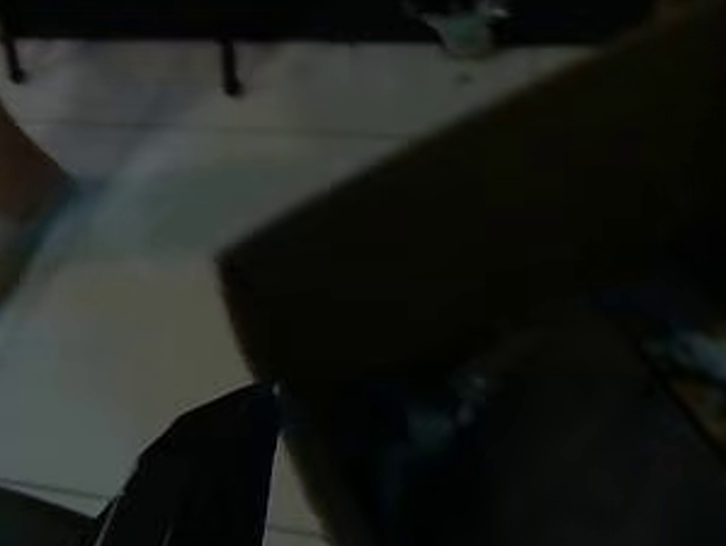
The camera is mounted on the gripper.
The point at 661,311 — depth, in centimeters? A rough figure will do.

Close to 52 cm.

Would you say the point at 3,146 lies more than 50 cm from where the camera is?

yes

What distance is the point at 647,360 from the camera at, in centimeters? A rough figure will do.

Maybe 35 cm.

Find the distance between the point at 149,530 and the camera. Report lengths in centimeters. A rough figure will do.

It's about 8 cm away.

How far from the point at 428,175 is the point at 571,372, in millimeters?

Straight line: 126 mm.

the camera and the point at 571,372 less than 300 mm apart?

no

